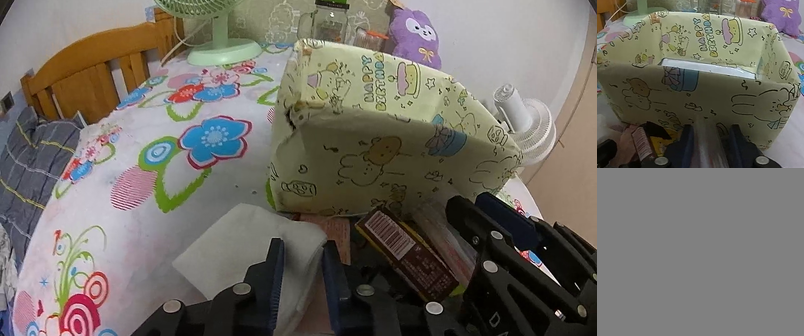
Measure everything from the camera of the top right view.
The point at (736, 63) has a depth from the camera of 0.263 m.
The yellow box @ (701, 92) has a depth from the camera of 0.126 m.
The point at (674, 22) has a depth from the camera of 0.244 m.
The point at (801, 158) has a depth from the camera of 0.155 m.
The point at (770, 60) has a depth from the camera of 0.186 m.
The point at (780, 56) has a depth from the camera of 0.157 m.
